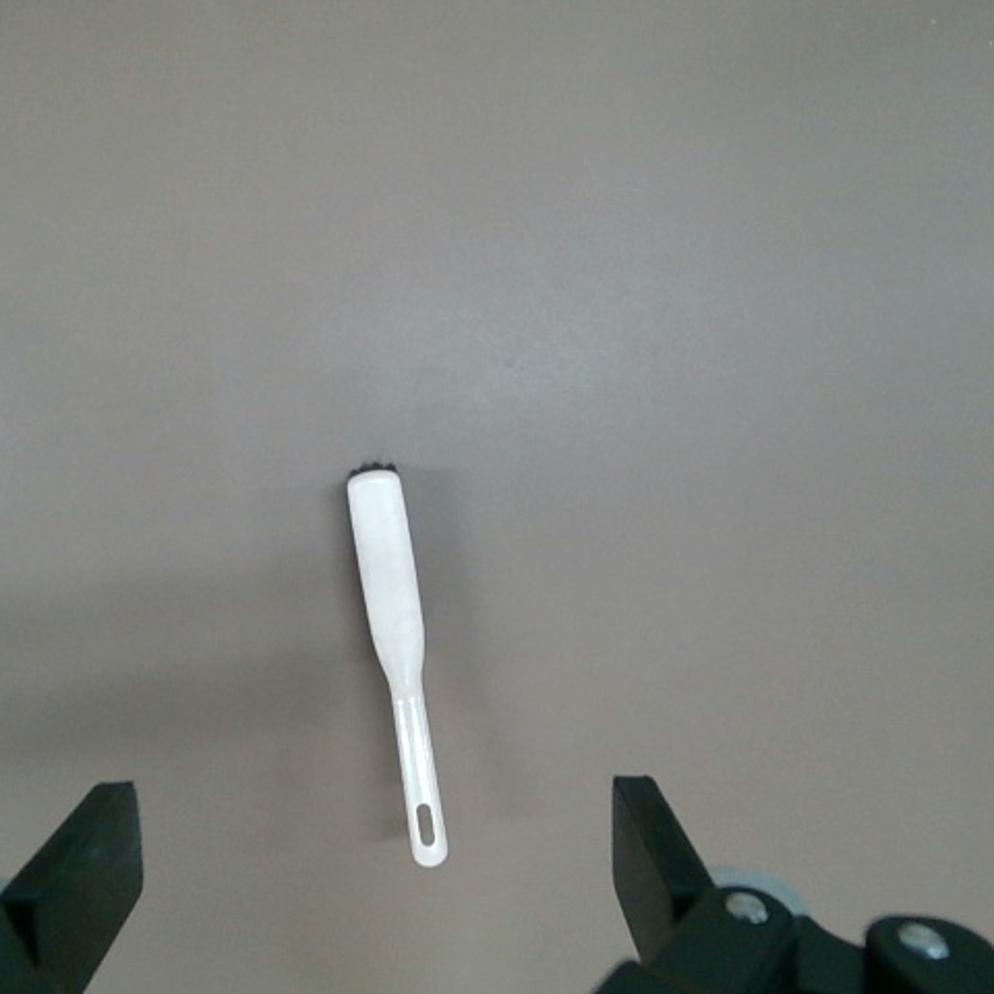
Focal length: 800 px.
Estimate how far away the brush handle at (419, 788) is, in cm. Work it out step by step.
True span ~ 11.5 cm
Edges: (405, 698), (432, 863)
Span in the image = sqrt((432 - 405)**2 + (863 - 698)**2) = 167 px
Distance from the camera = focal length * true span / span in the image = 800 * 11.5 / 167 = 55.1 cm
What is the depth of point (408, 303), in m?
0.600
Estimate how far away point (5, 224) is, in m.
0.582
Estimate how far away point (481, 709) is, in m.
0.630
